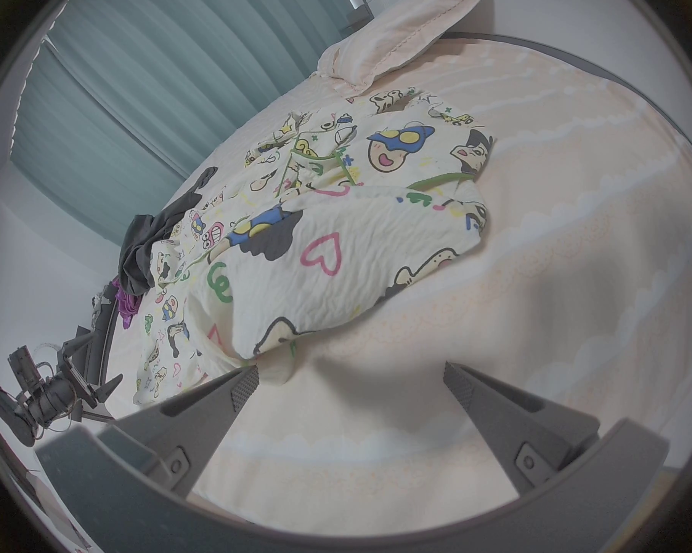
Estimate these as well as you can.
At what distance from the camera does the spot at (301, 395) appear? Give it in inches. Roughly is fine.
Around 4 inches.
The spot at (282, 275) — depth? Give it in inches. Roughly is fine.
Around 4 inches.
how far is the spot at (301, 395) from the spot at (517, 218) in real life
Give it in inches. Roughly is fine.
Around 7 inches.
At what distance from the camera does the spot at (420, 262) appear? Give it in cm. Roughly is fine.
Around 10 centimeters.
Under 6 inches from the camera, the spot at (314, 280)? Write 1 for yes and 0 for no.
1
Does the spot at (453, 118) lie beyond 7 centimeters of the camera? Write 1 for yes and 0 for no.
1
